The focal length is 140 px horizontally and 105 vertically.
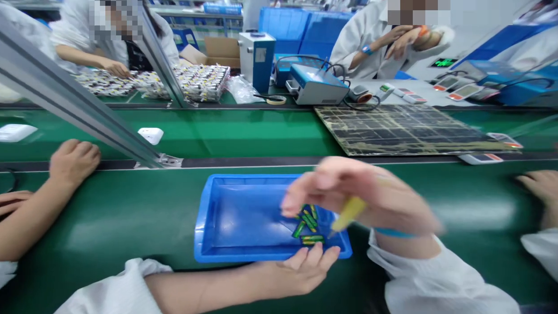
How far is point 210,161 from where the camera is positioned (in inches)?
14.82

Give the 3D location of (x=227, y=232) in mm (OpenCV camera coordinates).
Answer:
(-107, 207, 275)

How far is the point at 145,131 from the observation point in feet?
1.213

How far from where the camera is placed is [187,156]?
761mm

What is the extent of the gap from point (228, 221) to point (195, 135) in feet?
1.998

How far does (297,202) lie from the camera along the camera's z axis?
0.338ft

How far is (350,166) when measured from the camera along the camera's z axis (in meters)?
0.116

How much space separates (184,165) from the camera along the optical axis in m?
0.353

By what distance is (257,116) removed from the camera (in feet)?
2.553

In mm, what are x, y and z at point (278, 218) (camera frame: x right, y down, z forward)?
(-4, 176, 306)

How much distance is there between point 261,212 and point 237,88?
0.639 metres

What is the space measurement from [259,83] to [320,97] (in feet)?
0.890

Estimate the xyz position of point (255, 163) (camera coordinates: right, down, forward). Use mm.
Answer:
(-69, 25, 397)

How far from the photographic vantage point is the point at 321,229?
31.3cm

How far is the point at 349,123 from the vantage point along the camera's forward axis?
559 mm
